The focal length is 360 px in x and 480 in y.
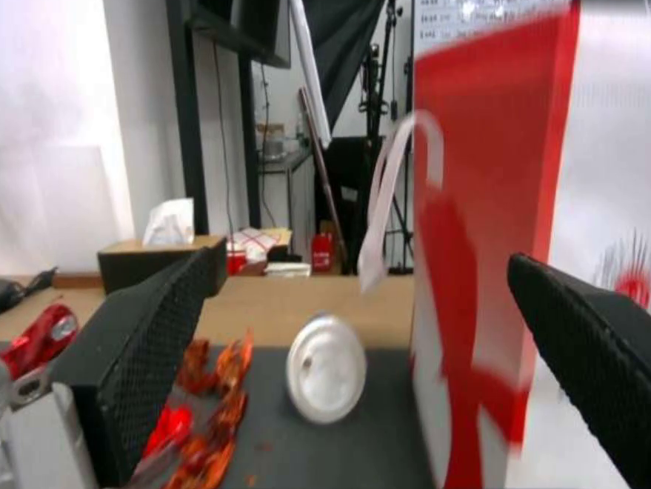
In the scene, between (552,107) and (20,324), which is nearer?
(552,107)

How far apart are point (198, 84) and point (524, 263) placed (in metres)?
1.023

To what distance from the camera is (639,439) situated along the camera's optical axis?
0.238 ft

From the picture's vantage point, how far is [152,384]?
0.082m

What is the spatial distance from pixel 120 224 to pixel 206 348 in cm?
38.9

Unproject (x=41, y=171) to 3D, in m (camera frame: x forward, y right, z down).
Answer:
(0.786, -0.627, -0.121)

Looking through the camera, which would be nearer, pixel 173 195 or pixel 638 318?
pixel 638 318

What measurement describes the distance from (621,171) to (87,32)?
87.7 cm

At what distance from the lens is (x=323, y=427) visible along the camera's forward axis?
0.412 meters

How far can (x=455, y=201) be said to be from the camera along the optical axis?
226mm

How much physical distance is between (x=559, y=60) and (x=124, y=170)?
826 mm

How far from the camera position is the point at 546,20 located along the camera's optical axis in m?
0.145

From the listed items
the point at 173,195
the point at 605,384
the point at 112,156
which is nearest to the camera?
the point at 605,384

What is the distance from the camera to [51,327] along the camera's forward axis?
1.747ft

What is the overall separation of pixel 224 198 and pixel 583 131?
3.683 ft

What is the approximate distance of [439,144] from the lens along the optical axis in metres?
0.238

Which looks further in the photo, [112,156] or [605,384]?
[112,156]

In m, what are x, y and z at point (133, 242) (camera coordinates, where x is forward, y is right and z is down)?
(0.768, -0.413, -0.002)

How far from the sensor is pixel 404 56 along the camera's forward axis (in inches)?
98.58

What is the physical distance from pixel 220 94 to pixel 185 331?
114.5 centimetres

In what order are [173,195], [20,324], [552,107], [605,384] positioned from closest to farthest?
[605,384], [552,107], [20,324], [173,195]

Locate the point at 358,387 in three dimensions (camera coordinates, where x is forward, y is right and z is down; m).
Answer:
(0.408, 0.037, 0.122)

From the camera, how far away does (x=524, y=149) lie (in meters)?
0.161
